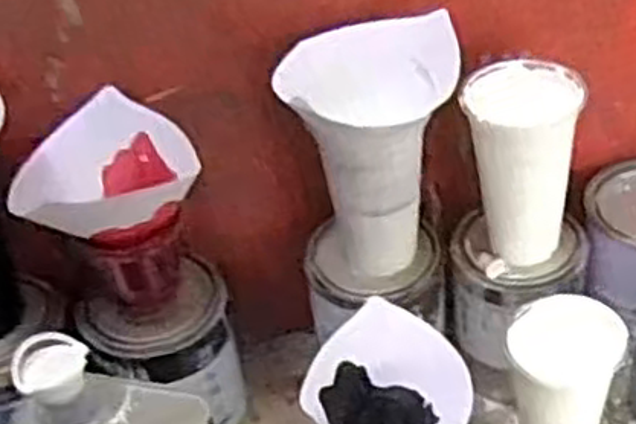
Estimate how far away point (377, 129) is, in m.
0.66
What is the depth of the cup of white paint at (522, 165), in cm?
74.3
